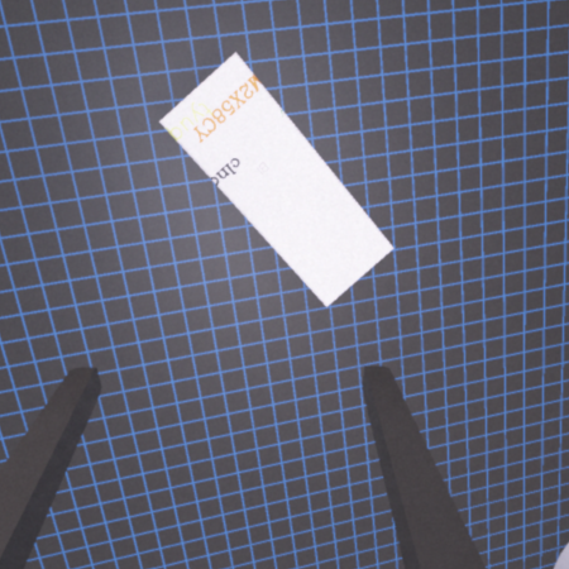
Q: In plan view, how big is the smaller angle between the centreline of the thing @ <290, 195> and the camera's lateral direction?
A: 50°.
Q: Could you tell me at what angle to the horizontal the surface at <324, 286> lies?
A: 0°.
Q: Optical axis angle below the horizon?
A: 69°.
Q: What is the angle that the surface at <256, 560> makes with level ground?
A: 0°.
